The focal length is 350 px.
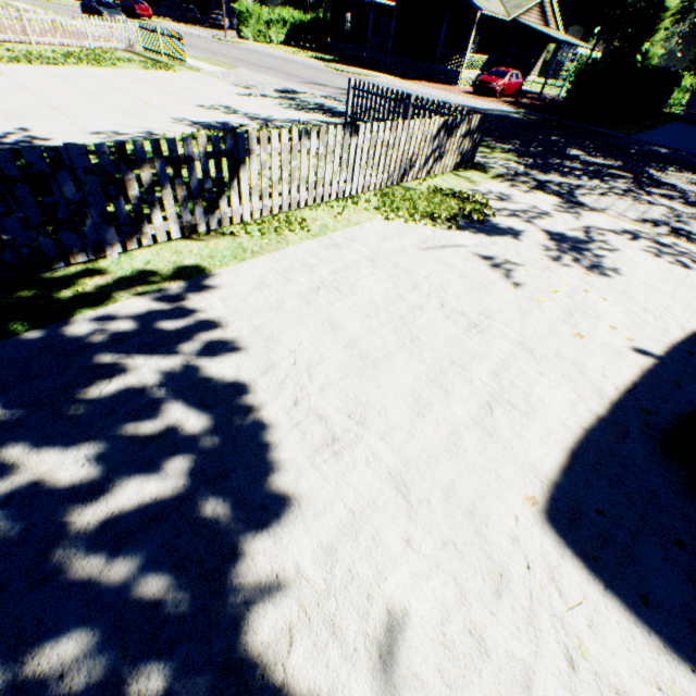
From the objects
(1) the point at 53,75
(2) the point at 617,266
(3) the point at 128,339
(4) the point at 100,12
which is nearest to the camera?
(3) the point at 128,339

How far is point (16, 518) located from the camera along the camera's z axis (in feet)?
7.32

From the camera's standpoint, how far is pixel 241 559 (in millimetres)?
2219

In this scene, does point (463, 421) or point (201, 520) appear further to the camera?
point (463, 421)

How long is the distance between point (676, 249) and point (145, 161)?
9814 mm

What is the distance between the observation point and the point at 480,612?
7.12 feet

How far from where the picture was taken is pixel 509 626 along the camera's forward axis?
2135mm

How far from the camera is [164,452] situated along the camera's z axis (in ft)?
8.76

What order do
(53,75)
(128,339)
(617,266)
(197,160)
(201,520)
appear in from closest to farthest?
1. (201,520)
2. (128,339)
3. (197,160)
4. (617,266)
5. (53,75)

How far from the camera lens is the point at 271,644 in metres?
1.94

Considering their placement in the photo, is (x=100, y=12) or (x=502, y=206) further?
(x=100, y=12)

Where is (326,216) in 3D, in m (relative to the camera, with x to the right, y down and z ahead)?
(-0.38, -2.36, 6.27)

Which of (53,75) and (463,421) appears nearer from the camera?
(463,421)

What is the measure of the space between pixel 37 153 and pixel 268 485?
3.95 meters

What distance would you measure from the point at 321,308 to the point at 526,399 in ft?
8.15

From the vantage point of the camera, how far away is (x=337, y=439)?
294cm

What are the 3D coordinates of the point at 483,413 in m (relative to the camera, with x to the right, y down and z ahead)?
(1.30, 0.63, 3.35)

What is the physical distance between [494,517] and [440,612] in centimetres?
80

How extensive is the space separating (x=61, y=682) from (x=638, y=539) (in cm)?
375

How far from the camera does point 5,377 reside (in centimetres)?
298

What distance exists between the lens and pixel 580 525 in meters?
2.66

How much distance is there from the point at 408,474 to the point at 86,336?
10.9 feet

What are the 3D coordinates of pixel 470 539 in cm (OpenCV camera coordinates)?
(87, 137, 248)
